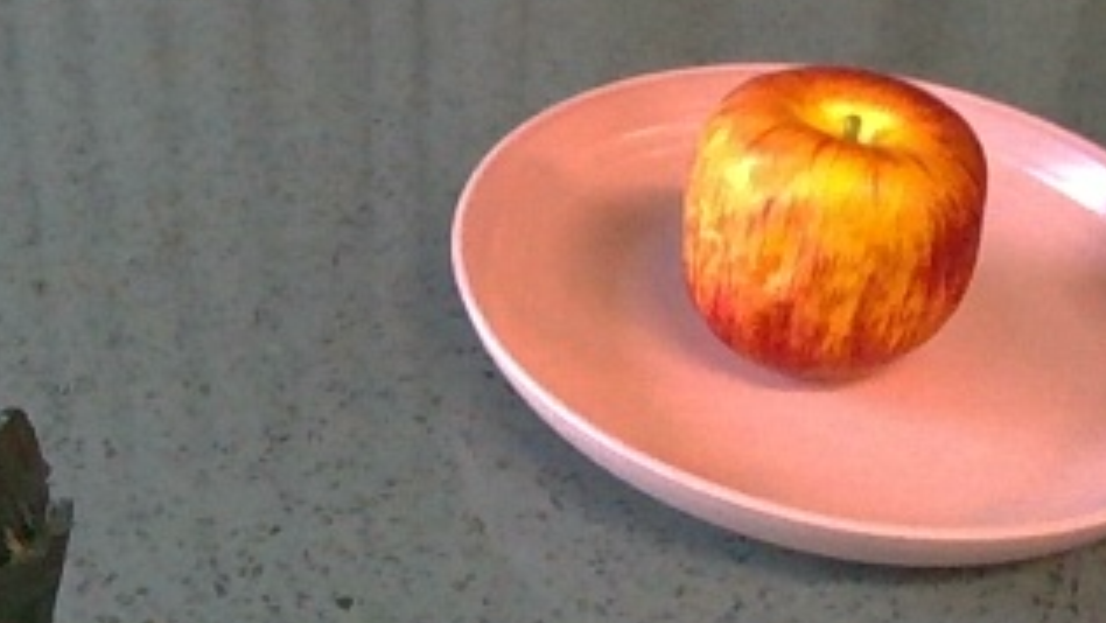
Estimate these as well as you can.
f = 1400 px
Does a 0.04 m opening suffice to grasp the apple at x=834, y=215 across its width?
no

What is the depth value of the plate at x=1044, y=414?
Around 0.326 m.

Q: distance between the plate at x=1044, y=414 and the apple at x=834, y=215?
About 0.079 m apart.

